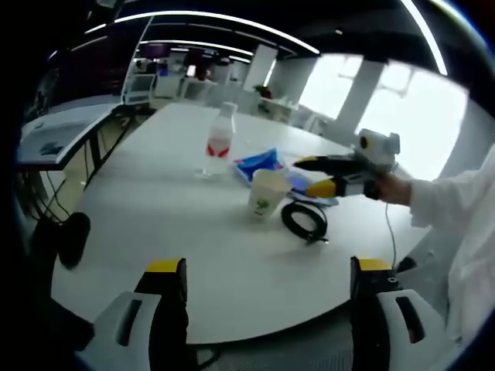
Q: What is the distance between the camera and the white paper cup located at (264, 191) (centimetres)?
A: 28.3 cm.
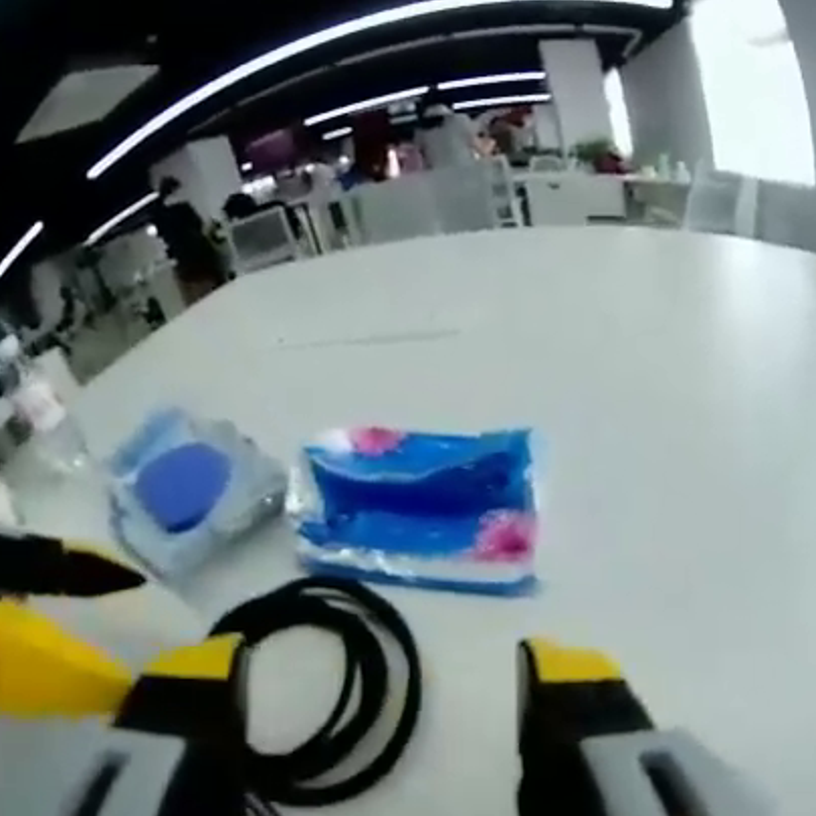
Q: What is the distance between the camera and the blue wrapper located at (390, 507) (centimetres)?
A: 22.7 cm.
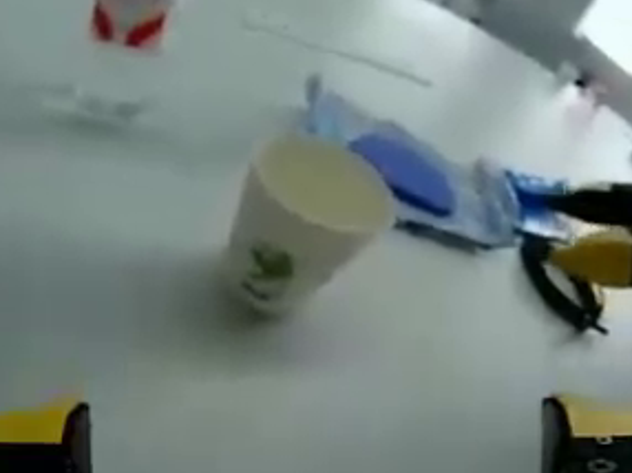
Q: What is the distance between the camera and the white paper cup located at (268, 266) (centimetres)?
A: 22.2 cm.
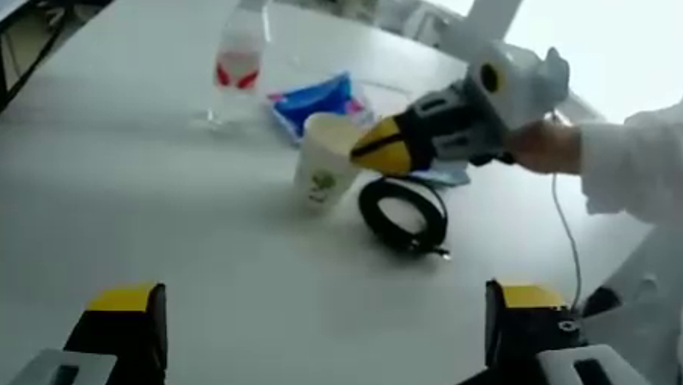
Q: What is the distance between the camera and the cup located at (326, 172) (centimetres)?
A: 29.5 cm.
